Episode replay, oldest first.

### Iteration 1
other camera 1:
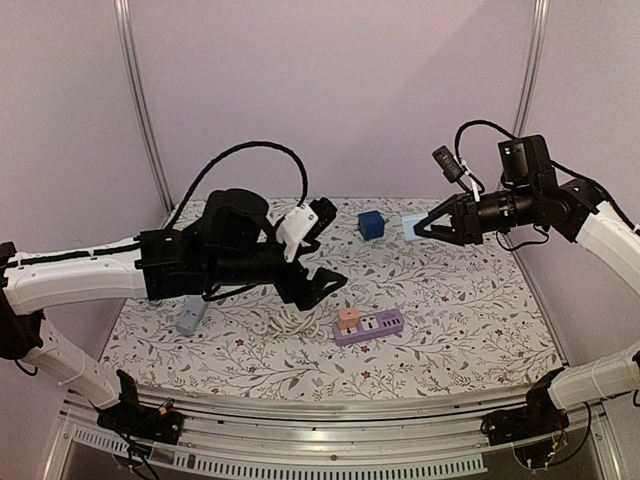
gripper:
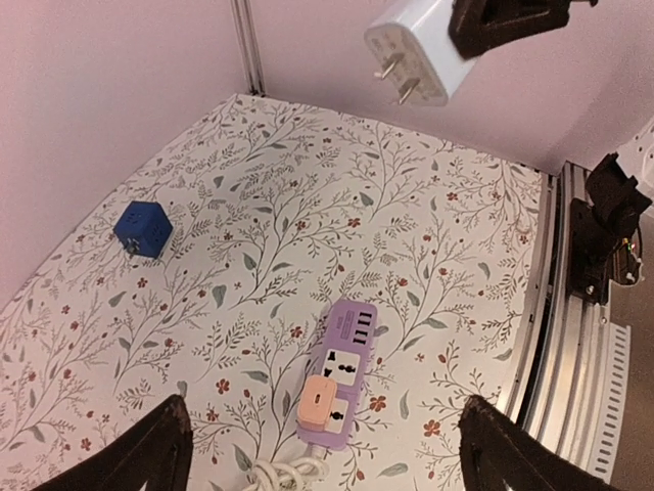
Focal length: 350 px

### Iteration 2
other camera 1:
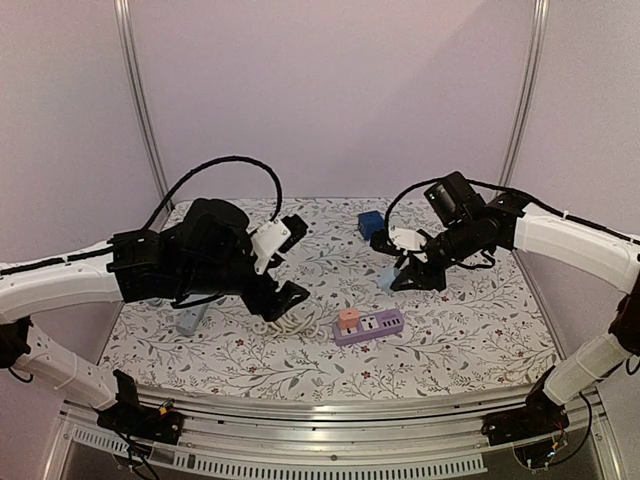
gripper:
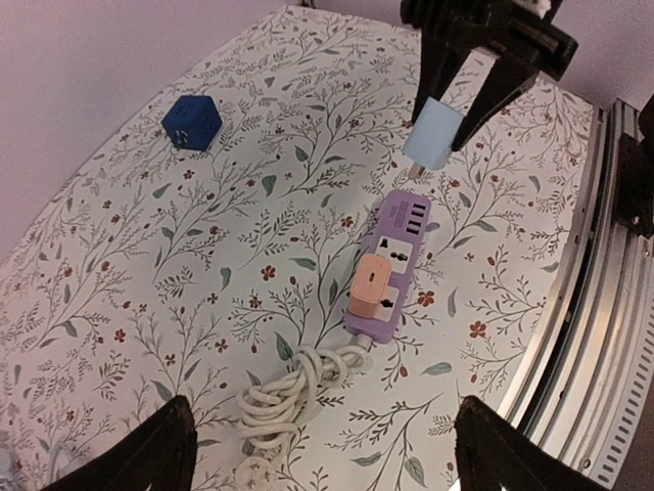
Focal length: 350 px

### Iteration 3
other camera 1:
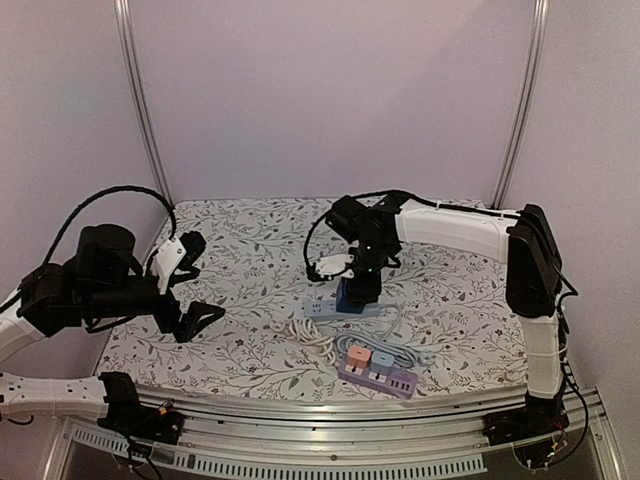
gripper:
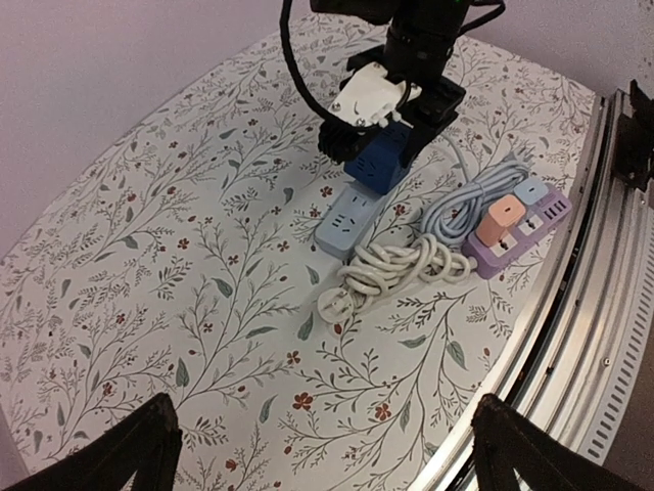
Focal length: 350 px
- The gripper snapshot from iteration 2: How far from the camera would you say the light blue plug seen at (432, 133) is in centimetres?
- 20.5 cm.
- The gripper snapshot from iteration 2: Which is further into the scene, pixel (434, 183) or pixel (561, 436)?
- Pixel (434, 183).
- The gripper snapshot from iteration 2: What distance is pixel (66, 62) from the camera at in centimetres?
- 39.7 cm.
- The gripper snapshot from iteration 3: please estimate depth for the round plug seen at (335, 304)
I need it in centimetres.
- 31.6 cm.
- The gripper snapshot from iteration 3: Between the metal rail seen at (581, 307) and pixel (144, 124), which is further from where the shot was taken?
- Pixel (144, 124).
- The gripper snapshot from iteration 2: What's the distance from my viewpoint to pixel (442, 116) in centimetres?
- 19.9 cm.
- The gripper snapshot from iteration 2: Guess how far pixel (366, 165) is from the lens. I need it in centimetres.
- 43.1 cm.
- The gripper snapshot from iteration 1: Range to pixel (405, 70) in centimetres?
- 12.2 cm.
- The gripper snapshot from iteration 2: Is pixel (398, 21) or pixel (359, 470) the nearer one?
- Pixel (359, 470).
